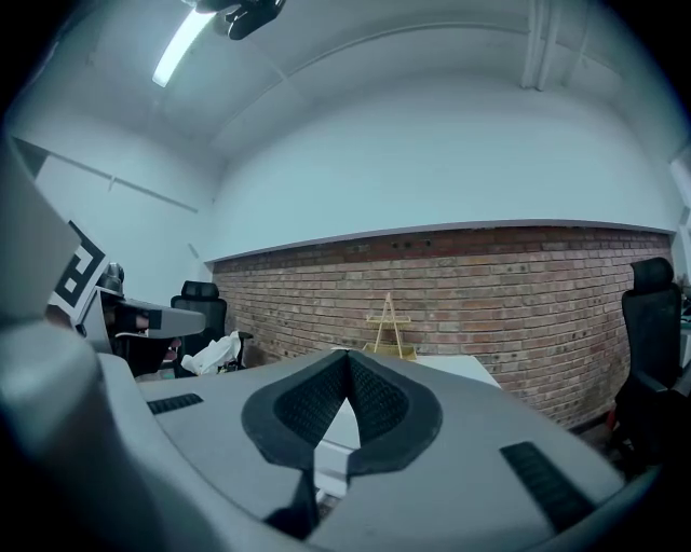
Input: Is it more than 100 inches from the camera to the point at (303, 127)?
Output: No
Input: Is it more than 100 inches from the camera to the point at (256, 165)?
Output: No
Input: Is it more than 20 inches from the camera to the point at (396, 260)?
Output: Yes
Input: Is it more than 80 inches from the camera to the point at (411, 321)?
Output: No
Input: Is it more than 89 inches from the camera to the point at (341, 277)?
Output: No
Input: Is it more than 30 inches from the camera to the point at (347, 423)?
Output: No
